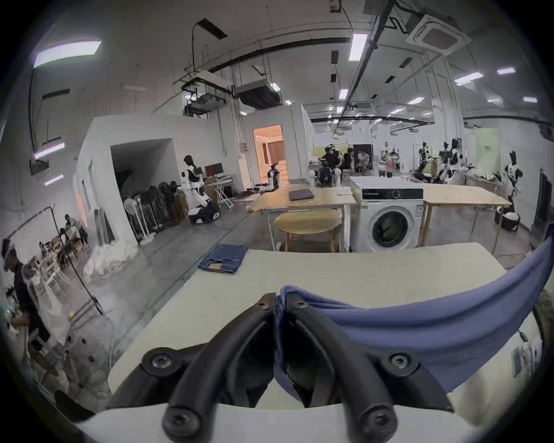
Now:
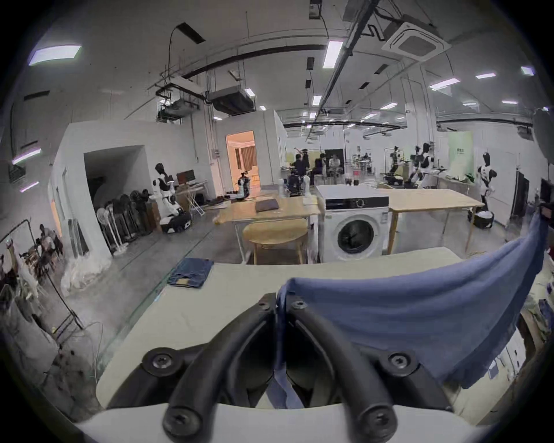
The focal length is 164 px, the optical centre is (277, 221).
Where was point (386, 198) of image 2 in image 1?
[421, 190]
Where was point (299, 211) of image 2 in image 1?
[334, 201]
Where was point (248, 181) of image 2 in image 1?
[277, 173]
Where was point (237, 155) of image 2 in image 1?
[264, 149]
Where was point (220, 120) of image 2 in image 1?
[246, 114]
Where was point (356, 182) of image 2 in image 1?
[389, 175]
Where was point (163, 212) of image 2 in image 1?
[191, 203]
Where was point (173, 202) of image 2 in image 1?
[202, 194]
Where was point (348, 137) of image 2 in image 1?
[375, 132]
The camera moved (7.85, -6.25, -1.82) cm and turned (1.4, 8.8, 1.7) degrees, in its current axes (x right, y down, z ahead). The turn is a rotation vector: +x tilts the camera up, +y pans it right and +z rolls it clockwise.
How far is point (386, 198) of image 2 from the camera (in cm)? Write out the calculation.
In image 1: (421, 190)
Lens distortion: too large to triangulate
Estimated depth ~ 116.0 cm
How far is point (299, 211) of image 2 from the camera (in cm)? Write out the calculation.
In image 1: (334, 201)
Lens distortion: small
With the camera's turn undone = (334, 201) rotated by (-1.4, -8.8, -1.7) degrees = (306, 205)
Shift in x = 306 - 299 = 7 px, too small to triangulate
Estimated depth ~ 136.6 cm
